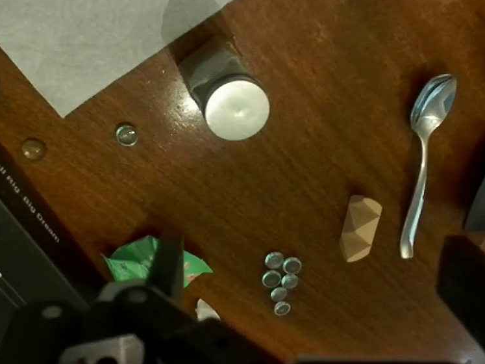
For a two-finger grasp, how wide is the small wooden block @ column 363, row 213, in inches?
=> 1.3in
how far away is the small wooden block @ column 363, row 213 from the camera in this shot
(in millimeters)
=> 474mm
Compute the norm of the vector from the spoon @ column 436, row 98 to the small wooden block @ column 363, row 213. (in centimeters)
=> 12.5cm
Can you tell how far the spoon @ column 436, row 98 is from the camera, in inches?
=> 16.7in
